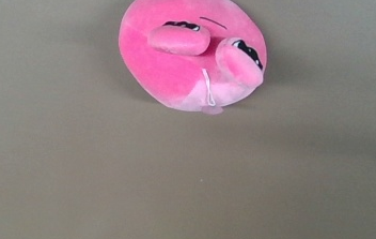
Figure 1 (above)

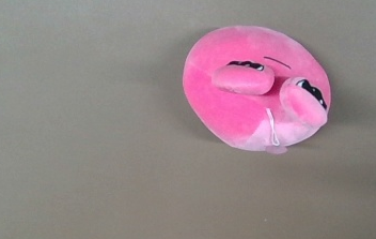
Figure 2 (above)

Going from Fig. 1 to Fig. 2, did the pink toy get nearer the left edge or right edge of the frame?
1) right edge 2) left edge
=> 1
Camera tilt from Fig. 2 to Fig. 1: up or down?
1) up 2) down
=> 2
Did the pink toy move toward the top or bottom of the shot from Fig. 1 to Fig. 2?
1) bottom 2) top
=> 1
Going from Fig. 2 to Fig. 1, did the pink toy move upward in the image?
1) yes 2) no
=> 1
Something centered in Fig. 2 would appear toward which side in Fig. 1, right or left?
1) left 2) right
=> 1
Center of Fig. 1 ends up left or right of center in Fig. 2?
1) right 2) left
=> 1
